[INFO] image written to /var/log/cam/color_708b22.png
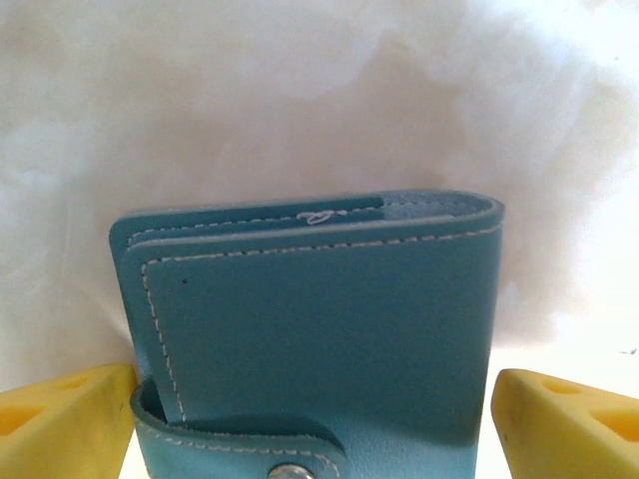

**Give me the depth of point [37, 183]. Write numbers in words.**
eight centimetres

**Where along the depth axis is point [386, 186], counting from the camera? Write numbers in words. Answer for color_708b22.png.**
nine centimetres

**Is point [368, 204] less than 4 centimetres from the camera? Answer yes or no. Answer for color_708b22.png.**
no

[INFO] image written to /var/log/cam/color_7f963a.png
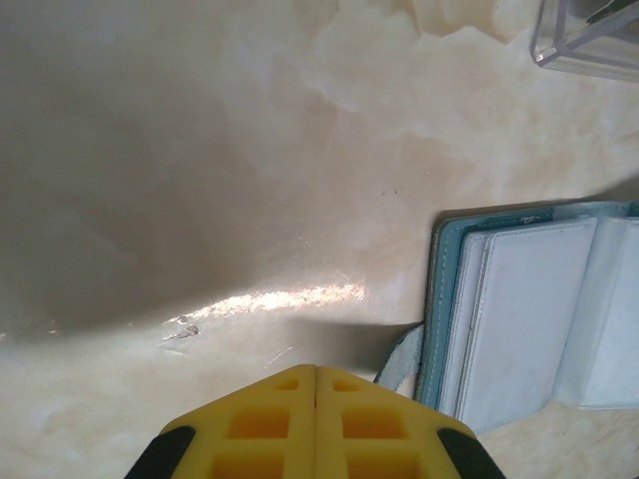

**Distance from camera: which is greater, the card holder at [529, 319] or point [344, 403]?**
the card holder at [529, 319]

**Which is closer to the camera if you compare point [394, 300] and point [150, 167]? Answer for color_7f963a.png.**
point [150, 167]

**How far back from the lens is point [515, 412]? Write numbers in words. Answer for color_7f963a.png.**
eighteen centimetres

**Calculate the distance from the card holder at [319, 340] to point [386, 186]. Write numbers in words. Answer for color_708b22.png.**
four centimetres

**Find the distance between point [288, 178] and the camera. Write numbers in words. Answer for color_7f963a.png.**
eleven centimetres

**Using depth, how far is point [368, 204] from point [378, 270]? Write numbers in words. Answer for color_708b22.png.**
two centimetres

